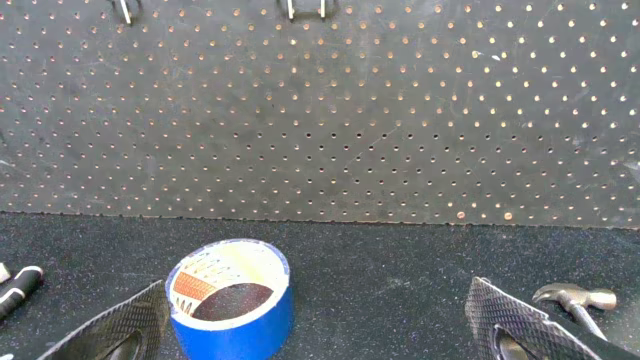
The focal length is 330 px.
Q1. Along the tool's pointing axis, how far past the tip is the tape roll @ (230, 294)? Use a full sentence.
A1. The axial distance from the jaws to the tape roll @ (230, 294) is 13.6 cm.

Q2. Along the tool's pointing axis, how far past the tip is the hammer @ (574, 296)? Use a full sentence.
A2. The axial distance from the jaws to the hammer @ (574, 296) is 12.1 cm.

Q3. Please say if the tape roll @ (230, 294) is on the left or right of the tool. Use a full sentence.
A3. For alignment with the tape roll @ (230, 294), the direction of travel is left.

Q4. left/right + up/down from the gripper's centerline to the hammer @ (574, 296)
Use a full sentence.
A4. To center the hammer @ (574, 296) on the tool axis, the gripper moves 20.7 cm to the right and 13.4 cm down.

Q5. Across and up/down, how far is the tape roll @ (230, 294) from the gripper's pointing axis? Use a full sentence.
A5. The in-plane displacement from the gripper axis to the tape roll @ (230, 294) amounts to 8.1 cm to the left and 15.3 cm down.

